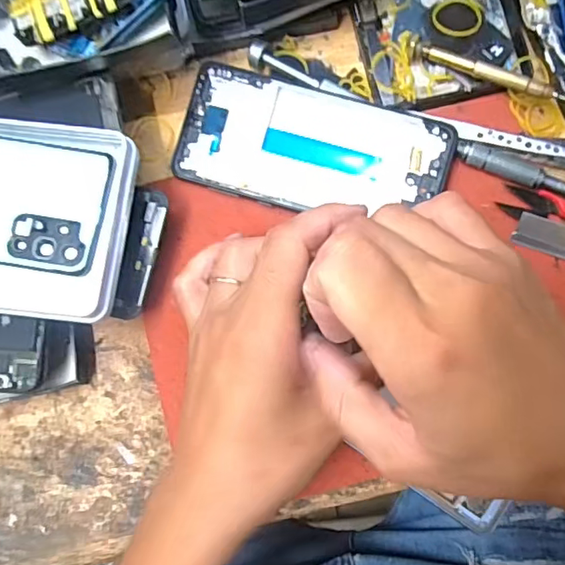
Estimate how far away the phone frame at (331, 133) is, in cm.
31.3
